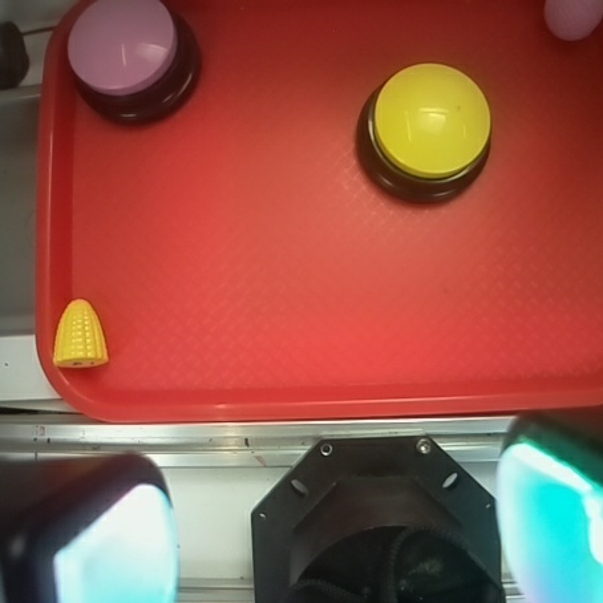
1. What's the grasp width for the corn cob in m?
0.032 metres
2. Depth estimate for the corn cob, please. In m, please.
0.297 metres
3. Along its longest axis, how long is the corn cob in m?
0.049 metres
